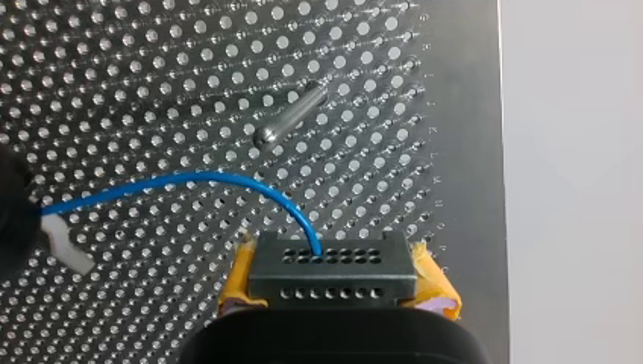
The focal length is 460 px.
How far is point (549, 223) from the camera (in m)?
0.360
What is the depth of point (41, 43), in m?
0.364
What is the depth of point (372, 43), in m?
0.330
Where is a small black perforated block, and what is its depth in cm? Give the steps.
Pixel: (360, 276)
Opposite edges: (250, 269), (413, 269)
Span in pixels = 413 − 250 = 163 px
Real span ≈ 4.0 cm
Distance from the camera = focal length × real span ÷ span in pixels = 460 × 4.0 ÷ 163 = 11.3 cm
